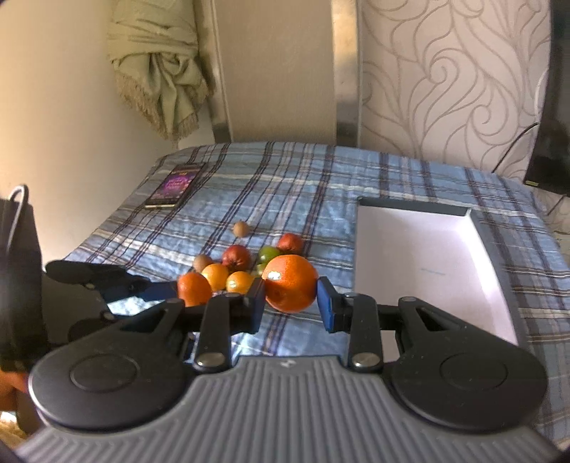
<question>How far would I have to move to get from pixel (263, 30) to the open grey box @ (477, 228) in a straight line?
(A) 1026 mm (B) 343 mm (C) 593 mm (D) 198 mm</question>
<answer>C</answer>
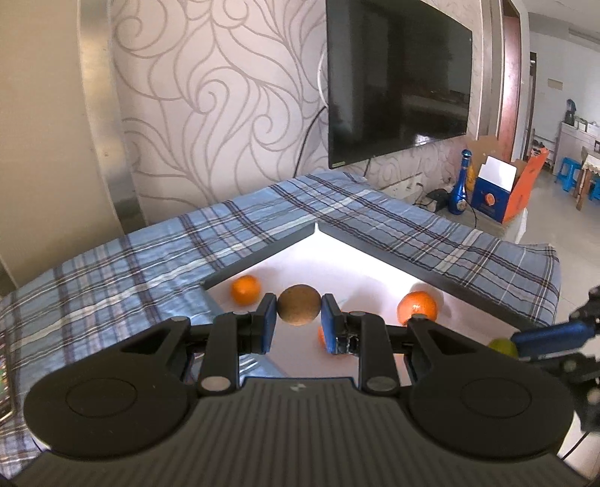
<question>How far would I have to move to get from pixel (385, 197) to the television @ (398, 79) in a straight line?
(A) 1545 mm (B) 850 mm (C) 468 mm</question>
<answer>C</answer>
